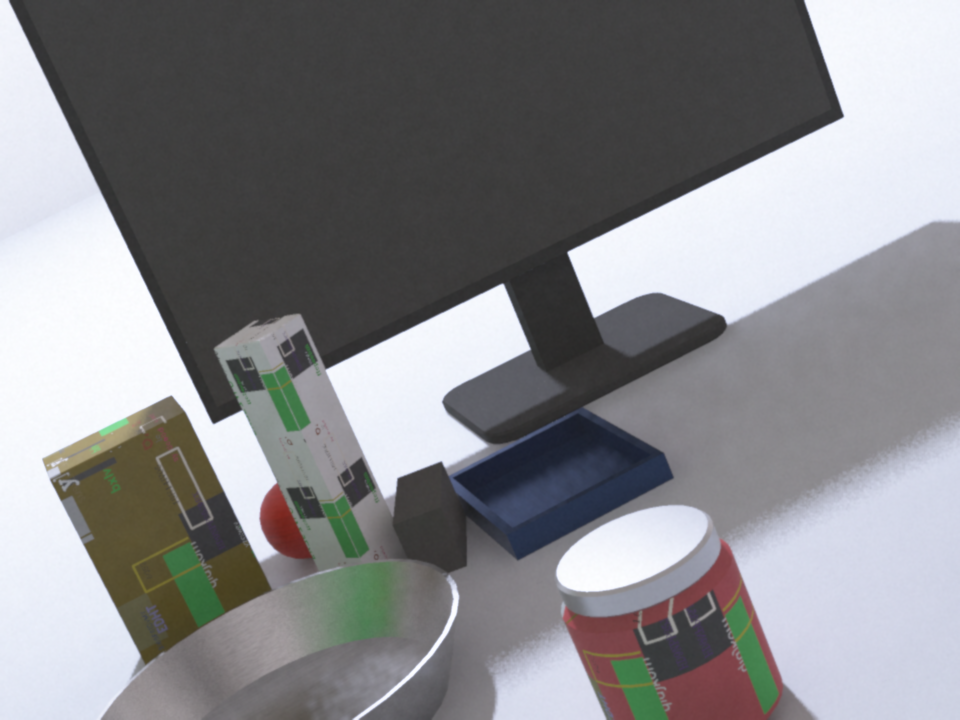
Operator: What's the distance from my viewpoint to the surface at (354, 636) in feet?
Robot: 3.7 feet
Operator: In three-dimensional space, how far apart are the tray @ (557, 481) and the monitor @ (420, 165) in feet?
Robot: 1.0 feet
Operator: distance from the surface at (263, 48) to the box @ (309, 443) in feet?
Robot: 1.1 feet
